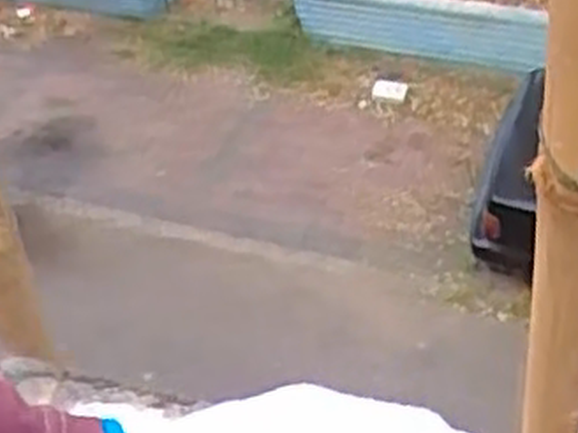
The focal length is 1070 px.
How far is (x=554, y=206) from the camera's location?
65.6 centimetres

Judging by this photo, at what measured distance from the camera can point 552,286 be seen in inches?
28.03

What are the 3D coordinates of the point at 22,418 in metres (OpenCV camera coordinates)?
(-0.080, 0.060, 0.323)

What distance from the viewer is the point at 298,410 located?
1.259 ft

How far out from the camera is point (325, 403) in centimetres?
38.4

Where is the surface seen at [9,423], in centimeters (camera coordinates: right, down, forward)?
(-8.3, 6.2, 32.1)

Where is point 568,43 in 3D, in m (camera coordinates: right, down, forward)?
(0.149, -0.092, 0.561)

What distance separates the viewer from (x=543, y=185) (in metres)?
0.645

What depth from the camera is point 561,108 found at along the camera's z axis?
0.595m

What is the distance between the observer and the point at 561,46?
56.7 centimetres

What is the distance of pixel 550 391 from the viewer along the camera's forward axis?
0.762m

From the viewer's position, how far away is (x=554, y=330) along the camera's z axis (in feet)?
2.408
